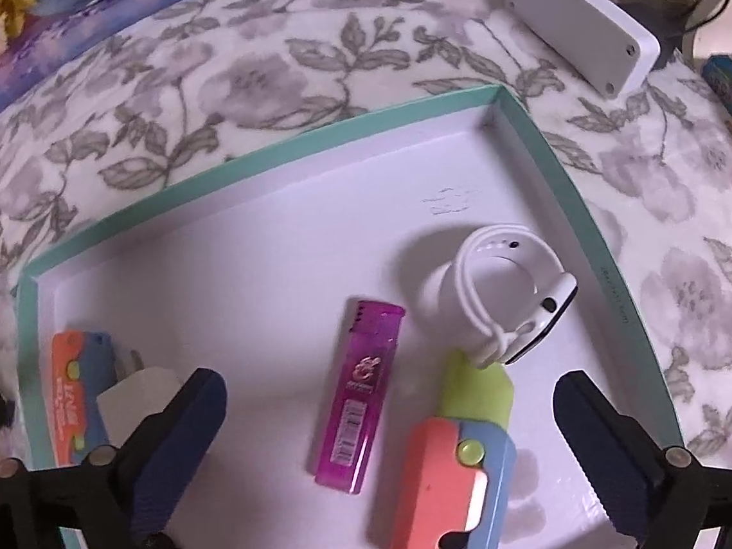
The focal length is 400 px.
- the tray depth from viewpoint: 17.3 cm
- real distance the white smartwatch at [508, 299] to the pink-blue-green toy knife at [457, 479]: 8.1 cm
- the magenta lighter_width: 2.0 cm
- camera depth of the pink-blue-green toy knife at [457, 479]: 12.6 cm
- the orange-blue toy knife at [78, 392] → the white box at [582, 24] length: 35.1 cm
